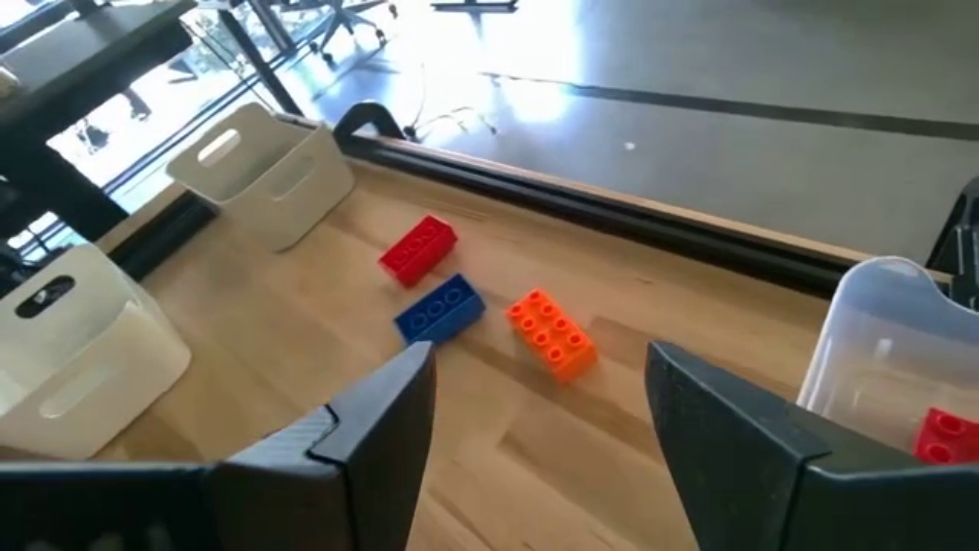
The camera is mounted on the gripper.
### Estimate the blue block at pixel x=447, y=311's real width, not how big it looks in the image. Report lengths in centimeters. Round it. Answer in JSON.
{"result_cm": 4}

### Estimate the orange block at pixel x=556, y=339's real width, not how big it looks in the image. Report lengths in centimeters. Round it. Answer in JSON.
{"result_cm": 3}

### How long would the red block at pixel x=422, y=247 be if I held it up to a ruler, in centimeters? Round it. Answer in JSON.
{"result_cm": 7}

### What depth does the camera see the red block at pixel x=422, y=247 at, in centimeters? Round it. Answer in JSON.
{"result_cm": 43}

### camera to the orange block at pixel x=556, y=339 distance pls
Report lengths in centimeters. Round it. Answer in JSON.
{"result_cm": 33}

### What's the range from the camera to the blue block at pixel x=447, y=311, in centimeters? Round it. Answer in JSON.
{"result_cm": 38}

